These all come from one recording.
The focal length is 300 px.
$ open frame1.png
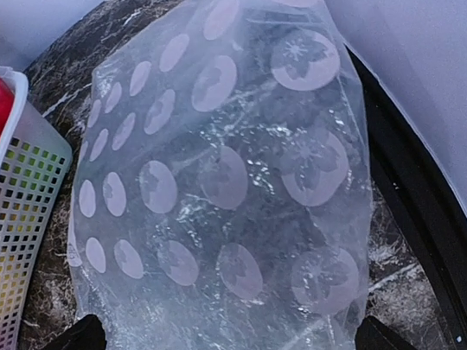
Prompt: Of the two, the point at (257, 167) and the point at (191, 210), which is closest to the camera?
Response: point at (257, 167)

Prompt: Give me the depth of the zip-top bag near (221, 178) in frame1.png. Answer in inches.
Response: 4.8

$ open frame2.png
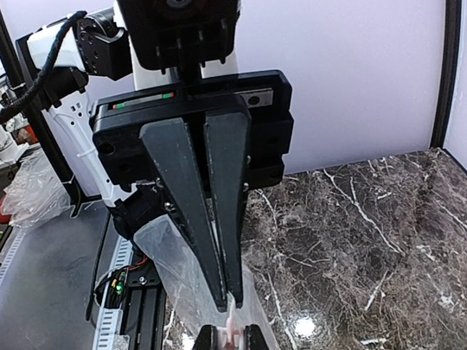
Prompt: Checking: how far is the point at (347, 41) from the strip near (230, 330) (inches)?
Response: 24.4

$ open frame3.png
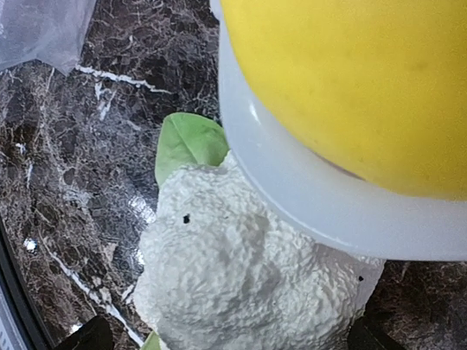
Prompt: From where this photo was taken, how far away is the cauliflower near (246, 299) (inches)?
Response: 3.5

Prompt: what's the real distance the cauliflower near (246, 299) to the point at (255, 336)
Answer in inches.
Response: 0.6

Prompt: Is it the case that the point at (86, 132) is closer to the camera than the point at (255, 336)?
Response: no

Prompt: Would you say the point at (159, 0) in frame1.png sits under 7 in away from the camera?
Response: no

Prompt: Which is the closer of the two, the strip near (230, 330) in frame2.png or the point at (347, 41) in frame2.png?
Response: strip near (230, 330) in frame2.png

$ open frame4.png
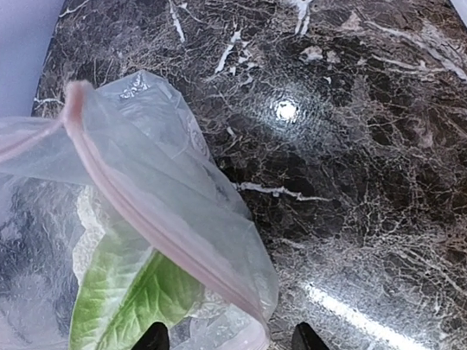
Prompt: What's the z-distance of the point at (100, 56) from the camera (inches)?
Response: 12.9

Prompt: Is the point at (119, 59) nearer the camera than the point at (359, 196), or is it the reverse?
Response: point at (359, 196)

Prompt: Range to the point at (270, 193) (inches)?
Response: 8.0

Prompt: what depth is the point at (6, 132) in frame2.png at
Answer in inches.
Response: 39.1

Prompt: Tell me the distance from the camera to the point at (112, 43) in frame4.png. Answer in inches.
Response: 12.3

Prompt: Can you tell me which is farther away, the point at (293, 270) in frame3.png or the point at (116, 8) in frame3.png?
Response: point at (116, 8) in frame3.png

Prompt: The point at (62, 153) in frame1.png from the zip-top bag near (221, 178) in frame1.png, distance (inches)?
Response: 8.3

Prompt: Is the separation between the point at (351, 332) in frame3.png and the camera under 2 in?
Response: no

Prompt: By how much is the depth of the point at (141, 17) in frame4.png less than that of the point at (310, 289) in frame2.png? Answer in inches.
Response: 6.1

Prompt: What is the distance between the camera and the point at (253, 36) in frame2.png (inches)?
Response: 21.4

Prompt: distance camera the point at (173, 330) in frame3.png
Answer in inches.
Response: 3.8

